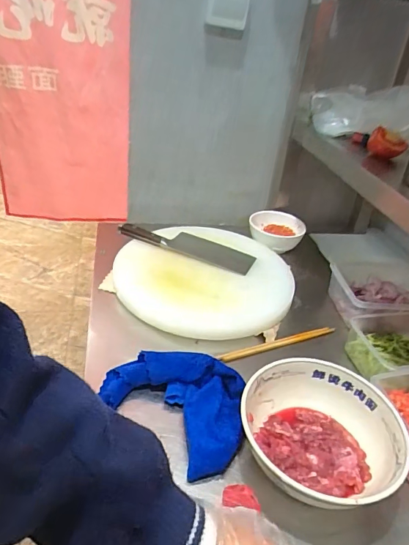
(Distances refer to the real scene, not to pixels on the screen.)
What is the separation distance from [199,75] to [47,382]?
0.747 metres

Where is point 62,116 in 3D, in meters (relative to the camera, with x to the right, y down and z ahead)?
(-0.368, -0.406, 1.077)

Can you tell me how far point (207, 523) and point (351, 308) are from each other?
22.77 inches

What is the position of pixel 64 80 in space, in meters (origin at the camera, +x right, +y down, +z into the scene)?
(-0.347, -0.476, 1.027)

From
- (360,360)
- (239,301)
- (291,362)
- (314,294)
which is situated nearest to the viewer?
(291,362)

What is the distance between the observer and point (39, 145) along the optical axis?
1120 millimetres

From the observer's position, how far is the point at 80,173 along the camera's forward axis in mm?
1148

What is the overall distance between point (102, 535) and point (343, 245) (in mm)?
916

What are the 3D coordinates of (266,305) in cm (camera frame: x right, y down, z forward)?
(11.7, 6.3, 78.3)

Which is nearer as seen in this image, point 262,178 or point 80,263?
point 262,178

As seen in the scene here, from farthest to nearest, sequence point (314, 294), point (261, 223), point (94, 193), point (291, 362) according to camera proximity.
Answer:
1. point (94, 193)
2. point (261, 223)
3. point (314, 294)
4. point (291, 362)

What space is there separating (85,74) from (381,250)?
32.92 inches

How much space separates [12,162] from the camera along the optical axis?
114.7 cm

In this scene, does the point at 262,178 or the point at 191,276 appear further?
the point at 262,178

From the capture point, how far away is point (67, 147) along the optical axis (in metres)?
1.114

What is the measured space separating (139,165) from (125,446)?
0.871 meters

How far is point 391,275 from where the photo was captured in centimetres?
89.4

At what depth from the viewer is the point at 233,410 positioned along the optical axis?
591 millimetres

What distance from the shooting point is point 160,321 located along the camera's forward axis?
2.471 ft

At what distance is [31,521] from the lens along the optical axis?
0.301m

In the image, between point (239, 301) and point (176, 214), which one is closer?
point (239, 301)

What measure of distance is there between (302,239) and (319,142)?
0.858 ft

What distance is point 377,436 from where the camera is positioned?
0.551 m
